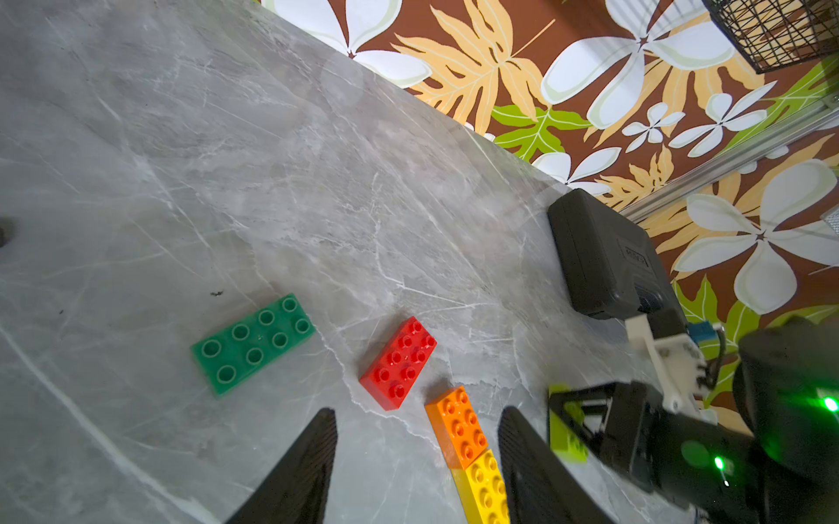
The width across the orange brick at (452, 417) works out to 1.4 inches.
